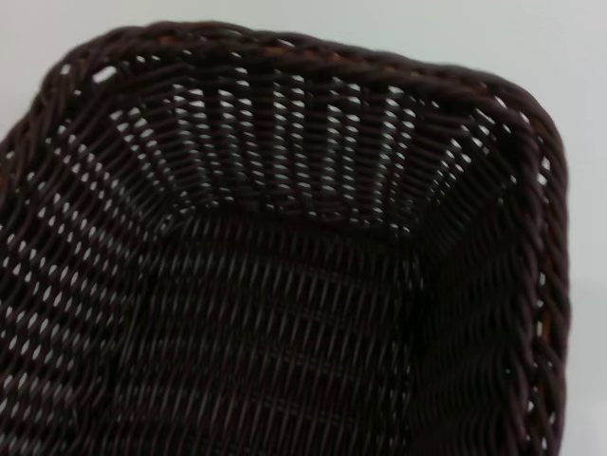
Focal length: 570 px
the spot at (x=397, y=110) vs the basket at (x=285, y=285) closest = spot at (x=397, y=110)
the spot at (x=414, y=196) → the basket at (x=285, y=285) length (cm) = 7.6
distance from camera to the spot at (x=259, y=200) (cm) = 29.7
range to the spot at (x=373, y=160) (cm) = 25.9
camera-to-spot at (x=71, y=28) distance (cm) = 38.1
